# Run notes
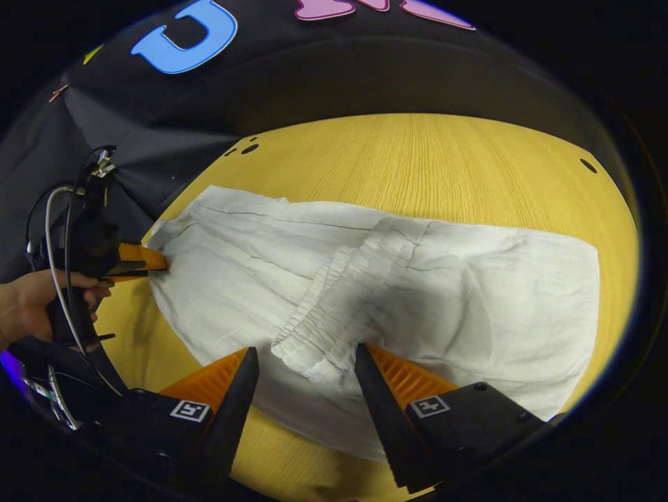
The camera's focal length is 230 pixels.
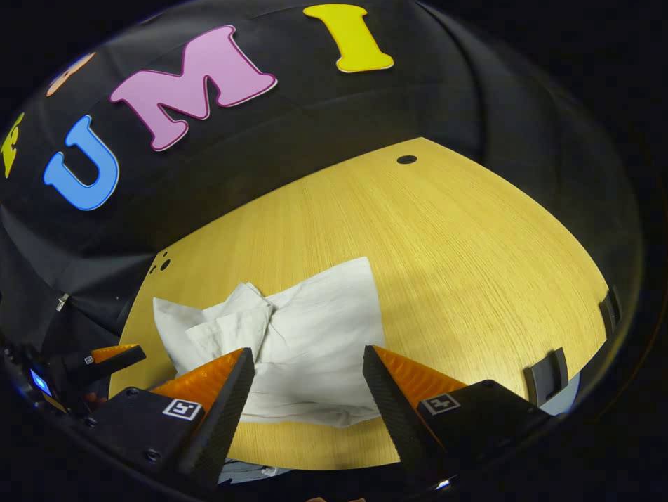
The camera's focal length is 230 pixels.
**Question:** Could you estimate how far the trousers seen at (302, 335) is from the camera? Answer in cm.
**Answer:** 29.2 cm

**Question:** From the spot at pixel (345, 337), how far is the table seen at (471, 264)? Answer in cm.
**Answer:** 20.6 cm

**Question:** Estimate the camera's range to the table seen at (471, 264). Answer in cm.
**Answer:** 27.6 cm

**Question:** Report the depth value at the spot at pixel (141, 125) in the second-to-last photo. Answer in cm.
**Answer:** 52.0 cm

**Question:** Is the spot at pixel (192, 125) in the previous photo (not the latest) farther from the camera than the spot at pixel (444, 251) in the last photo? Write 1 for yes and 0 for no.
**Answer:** 1

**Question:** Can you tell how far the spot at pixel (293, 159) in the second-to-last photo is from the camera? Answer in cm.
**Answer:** 42.3 cm

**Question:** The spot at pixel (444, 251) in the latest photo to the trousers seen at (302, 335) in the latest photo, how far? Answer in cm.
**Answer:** 24.7 cm

